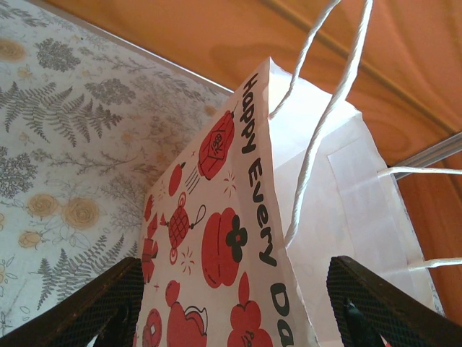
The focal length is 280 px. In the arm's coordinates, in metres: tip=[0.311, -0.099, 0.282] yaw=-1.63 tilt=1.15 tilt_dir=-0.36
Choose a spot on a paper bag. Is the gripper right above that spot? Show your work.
Paper bag: at (221, 287)
Spot straight below the gripper: (88, 330)
Gap right in the image ~ 0.044 m
Gap up in the image ~ 0.015 m
Image right, in the arm's axes = (cos(yaw), sin(yaw)) = (cos(-1.63), sin(-1.63)) = (-0.059, -0.998)
Image up, in the arm's axes = (-sin(yaw), cos(yaw)) = (0.998, -0.059)
Move = gap right * image right + gap up * image up = 0.044 * (-0.059, -0.998) + 0.015 * (0.998, -0.059) = (0.012, -0.045) m
New position = tip + move = (0.311, -0.099) + (0.012, -0.045) = (0.323, -0.144) m
Distance to move = sqrt(0.012**2 + (-0.045)**2) = 0.047 m
Lined up (within 0.02 m)? 0.047 >= 0.02, so no
